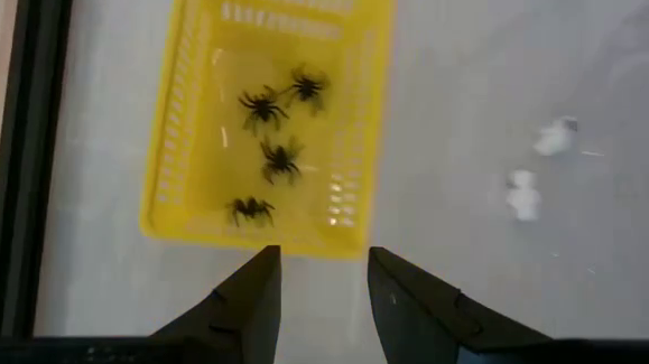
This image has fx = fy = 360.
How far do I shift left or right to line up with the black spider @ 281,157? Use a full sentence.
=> The sideways correction needed to align the end effector with the black spider @ 281,157 is 1.8 centimetres to the left.
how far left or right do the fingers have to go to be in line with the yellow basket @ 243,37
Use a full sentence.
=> Taken left-right from the claw, the yellow basket is located 4.3 centimetres to the left.
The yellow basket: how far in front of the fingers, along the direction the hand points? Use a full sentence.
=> In the pointing direction, the distance still to close between the jaws and the yellow basket is 16.1 centimetres.
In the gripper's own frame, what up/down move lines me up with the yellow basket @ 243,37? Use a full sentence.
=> The up/down move of the end effector in its own frame that lines it up with the yellow basket @ 243,37 is 7.4 centimetres up.
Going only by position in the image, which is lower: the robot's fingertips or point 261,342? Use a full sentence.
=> In the image, point 261,342 appears lower than the robot's fingertips.
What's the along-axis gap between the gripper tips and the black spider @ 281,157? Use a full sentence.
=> Projected onto the approach axis, the distance from the fingertips to the black spider @ 281,157 comes to 13.4 centimetres.
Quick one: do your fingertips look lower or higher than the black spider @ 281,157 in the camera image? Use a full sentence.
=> In the camera image, the fingertips appear lower than the black spider @ 281,157.
